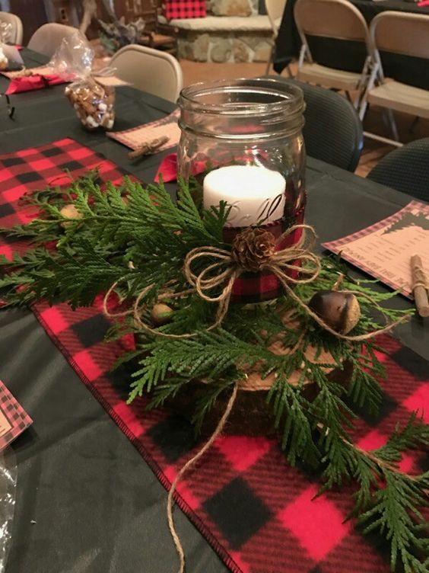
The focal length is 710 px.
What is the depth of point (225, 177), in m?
0.549
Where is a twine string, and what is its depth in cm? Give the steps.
Position in the image: (233, 272)
Opposite edges: (107, 292), (406, 318)
Apparent span = √((406 − 107)² + (318 − 292)²) = 300 px
Actual span ≈ 22.1 cm
Depth = focal length × actual span / apparent span = 710 × 22.1 / 300 = 52.3 cm
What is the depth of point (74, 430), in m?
0.559
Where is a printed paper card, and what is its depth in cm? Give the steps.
Position in the image: (389, 246)
Opposite edges: (350, 262), (428, 230)
Apparent span = √((428 − 350)² + (262 − 230)²) = 84 px
Actual span ≈ 9.0 cm
Depth = focal length × actual span / apparent span = 710 × 9.0 / 84 = 76.1 cm
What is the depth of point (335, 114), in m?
1.095
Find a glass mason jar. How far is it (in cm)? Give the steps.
Position in the image: (244, 135)
Opposite edges: (179, 103), (303, 164)
Apparent span = √((303 − 179)² + (164 − 103)²) = 138 px
Actual span ≈ 11.3 cm
Depth = focal length × actual span / apparent span = 710 × 11.3 / 138 = 58.1 cm
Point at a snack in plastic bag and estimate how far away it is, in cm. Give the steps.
Position in the image: (85, 84)
Opposite edges: (65, 38), (105, 129)
Apparent span = √((105 − 65)² + (129 − 38)²) = 99 px
Actual span ≈ 15.3 cm
Depth = focal length × actual span / apparent span = 710 × 15.3 / 99 = 109.7 cm
